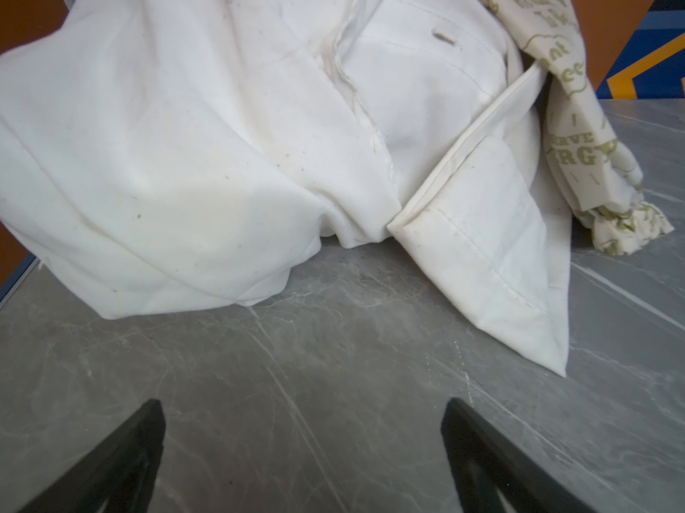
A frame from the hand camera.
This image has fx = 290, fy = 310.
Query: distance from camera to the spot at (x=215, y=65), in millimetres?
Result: 120 millimetres
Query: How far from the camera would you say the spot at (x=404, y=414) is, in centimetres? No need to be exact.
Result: 16 centimetres
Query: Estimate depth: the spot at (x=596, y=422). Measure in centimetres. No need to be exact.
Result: 16 centimetres
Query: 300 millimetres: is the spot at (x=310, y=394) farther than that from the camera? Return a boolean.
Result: false
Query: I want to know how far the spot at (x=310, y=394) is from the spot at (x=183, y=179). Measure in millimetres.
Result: 123 millimetres
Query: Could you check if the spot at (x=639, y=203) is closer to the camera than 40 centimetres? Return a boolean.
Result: true
